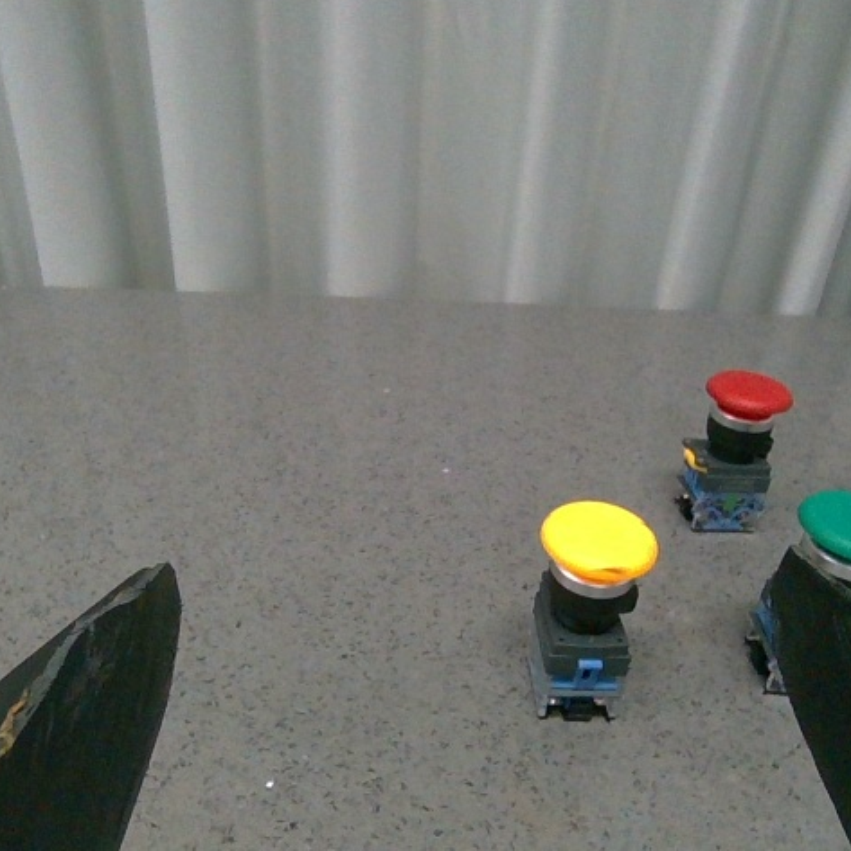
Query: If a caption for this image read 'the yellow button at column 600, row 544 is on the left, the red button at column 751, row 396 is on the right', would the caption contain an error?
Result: no
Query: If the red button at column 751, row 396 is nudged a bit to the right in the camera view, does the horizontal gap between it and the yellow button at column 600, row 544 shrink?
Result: no
